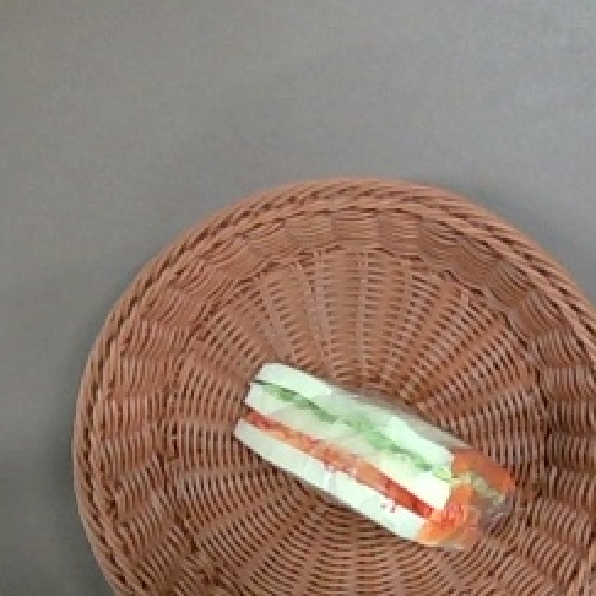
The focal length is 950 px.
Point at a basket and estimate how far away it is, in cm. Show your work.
Location: (180, 469)
Endpoints: (112, 585), (595, 314)
Apparent size = sqrt((595 - 112)^2 + (585 - 314)^2) = 554 px
Physical size ≈ 29.3 cm
Depth = focal length * physical size / apparent size = 950 * 29.3 / 554 = 50.2 cm
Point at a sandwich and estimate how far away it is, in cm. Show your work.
Location: (371, 452)
Endpoints: (345, 507), (399, 411)
Apparent size = sqrt((399 - 345)^2 + (507 - 411)^2) = 110 px
Physical size ≈ 5.3 cm
Depth = focal length * physical size / apparent size = 950 * 5.3 / 110 = 45.8 cm
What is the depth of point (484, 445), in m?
0.532
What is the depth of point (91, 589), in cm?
57.1
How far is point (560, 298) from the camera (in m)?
0.481
